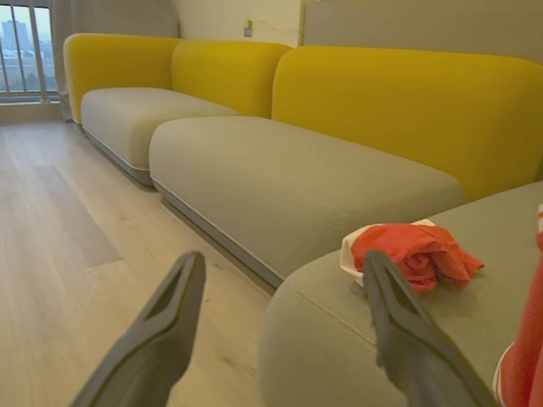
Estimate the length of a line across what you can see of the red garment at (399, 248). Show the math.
Actual size ≈ 14.5 cm
Edges: (361, 235), (471, 274)
Apparent size = √((471 − 361)² + (274 − 235)²) = 117 px
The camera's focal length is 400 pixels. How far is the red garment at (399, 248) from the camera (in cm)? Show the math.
Distance = focal length × actual size ÷ apparent size = 400 × 14.5 ÷ 117 = 49.6 cm
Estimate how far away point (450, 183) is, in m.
1.111
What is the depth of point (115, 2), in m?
3.061
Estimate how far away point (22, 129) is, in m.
2.854
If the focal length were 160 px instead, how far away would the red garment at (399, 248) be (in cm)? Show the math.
Distance = focal length × actual size ÷ apparent size = 160 × 14.5 ÷ 117 = 19.8 cm
